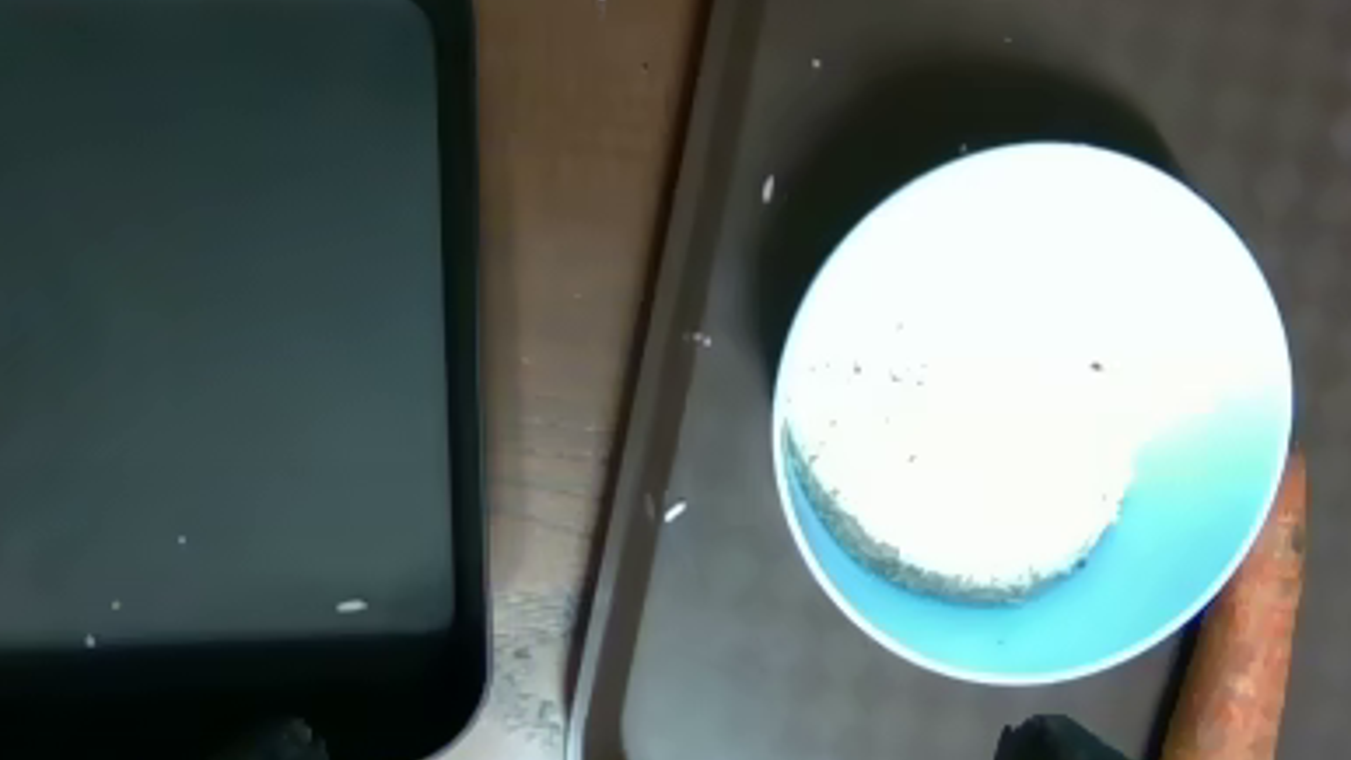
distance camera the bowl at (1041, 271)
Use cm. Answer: 28.1 cm
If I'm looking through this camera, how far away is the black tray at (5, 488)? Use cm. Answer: 26.8 cm
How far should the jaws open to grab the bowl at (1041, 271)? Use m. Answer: 0.116 m
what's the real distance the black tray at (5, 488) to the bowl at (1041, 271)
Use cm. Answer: 25.6 cm
